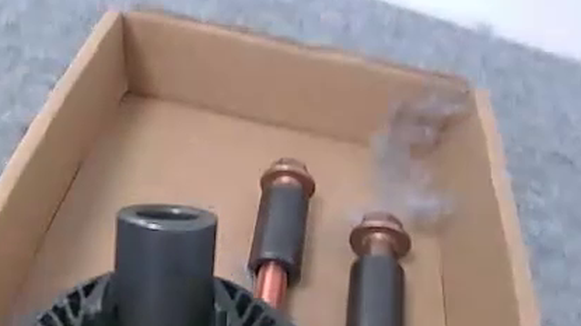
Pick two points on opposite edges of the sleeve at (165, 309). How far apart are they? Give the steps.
Physical size ≈ 1.9 cm
Opposite edges: (113, 308), (214, 311)
Size in pixels = sqrt((214 - 113)^2 + (311 - 308)^2) = 101 px
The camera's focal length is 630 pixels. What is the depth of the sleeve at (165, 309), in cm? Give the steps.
Distance from the camera = focal length * physical size / size in pixels = 630 * 1.9 / 101 = 11.9 cm
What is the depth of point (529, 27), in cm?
36.8
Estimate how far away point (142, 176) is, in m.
0.25
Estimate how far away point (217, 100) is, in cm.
28.2
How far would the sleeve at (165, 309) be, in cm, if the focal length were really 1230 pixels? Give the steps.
Distance from the camera = focal length * physical size / size in pixels = 1230 * 1.9 / 101 = 23.1 cm
